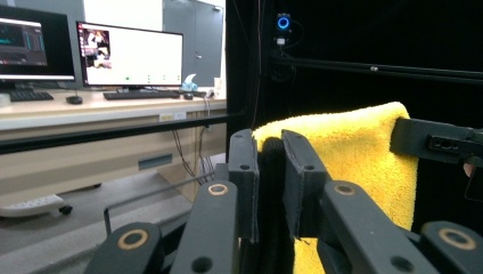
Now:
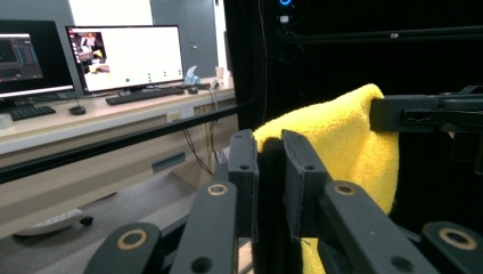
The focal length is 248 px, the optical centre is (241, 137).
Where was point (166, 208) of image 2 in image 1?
[147, 207]
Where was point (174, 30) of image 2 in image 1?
[179, 38]
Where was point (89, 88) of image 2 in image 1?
[89, 81]
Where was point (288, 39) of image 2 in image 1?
[282, 60]
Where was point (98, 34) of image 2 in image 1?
[106, 33]
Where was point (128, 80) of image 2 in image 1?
[127, 78]
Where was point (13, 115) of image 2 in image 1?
[11, 96]
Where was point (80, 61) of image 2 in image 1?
[85, 54]
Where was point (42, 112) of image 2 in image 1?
[40, 97]
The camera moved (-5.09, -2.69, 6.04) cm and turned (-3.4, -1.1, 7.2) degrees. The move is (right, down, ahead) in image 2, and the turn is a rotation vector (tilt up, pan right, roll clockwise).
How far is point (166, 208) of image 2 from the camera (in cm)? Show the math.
Match in image 1: (147, 207)
Lens distortion: small
Without the rotation = (147, 207) rotated by (3.4, 1.1, -7.2) degrees = (162, 202)
Disparity in y = 202 - 208 = -6 px, too small to triangulate
Depth: about 169.5 cm
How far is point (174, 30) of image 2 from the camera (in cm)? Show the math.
Match in image 1: (179, 38)
Lens distortion: small
Without the rotation = (179, 38) rotated by (3.4, 1.1, -7.2) degrees = (169, 30)
Disparity in x = 169 - 174 = -5 px, too small to triangulate
Depth: about 159.2 cm
